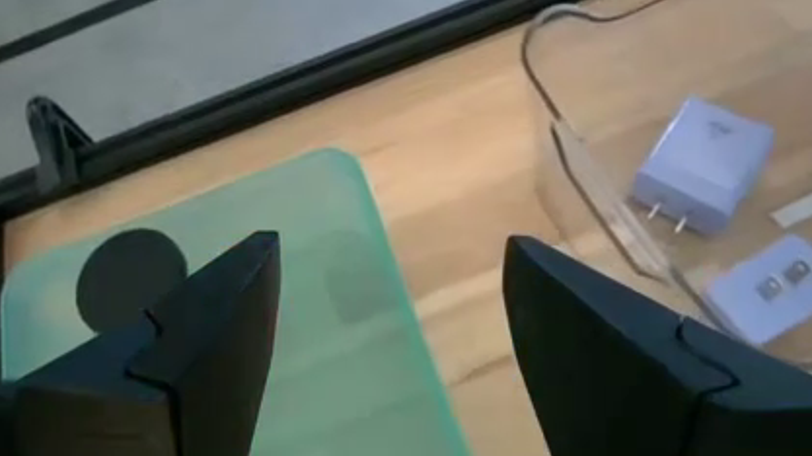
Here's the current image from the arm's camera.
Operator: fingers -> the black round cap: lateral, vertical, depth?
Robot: Should be 4 inches to the left, 3 inches down and 5 inches forward.
